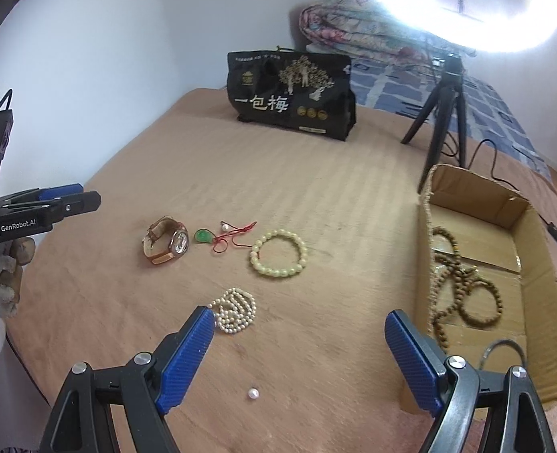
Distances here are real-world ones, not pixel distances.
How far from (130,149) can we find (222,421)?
1.739ft

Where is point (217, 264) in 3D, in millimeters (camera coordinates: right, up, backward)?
(-66, -40, -259)

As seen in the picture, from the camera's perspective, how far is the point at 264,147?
1.281 feet

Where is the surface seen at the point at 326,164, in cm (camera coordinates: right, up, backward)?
(6.9, 9.2, -34.9)

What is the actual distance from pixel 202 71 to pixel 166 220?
55.0 centimetres

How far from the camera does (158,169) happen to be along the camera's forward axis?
0.39 meters

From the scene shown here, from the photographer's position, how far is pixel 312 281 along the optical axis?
9.22 inches

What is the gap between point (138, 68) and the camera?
422 mm

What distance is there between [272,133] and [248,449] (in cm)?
44.6

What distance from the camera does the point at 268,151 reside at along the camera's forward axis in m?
0.38

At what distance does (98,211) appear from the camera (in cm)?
34.4

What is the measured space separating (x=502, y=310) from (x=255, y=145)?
423 millimetres

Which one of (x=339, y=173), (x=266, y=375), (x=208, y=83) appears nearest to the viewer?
(x=266, y=375)

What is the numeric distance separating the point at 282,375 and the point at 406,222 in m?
0.22

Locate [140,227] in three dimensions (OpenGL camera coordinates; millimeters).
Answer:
(-194, 1, -307)

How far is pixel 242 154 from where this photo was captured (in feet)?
1.26

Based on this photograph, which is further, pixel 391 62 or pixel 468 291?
pixel 391 62

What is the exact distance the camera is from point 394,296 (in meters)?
0.21

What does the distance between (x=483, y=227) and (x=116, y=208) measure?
1.782ft

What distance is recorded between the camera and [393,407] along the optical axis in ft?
0.48

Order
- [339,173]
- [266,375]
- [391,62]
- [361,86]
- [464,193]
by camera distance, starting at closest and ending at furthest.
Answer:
[266,375]
[464,193]
[339,173]
[361,86]
[391,62]

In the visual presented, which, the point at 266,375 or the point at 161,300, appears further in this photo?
the point at 161,300
